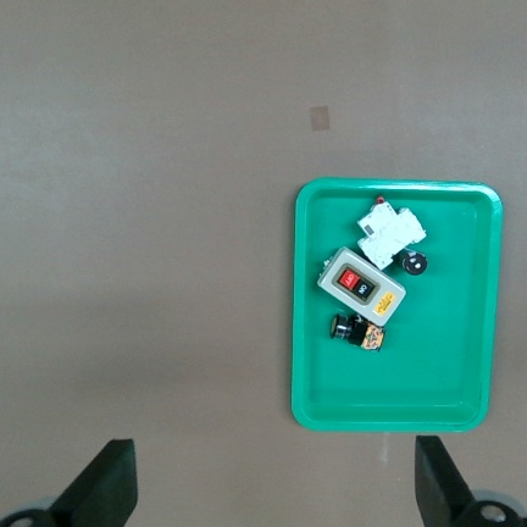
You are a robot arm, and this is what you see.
What's the actual width across the green tray, in centimeters?
Answer: approx. 26.1 cm
How far into the scene is the green tray, counting from the camera, in centimeters?
Answer: approx. 64.7 cm
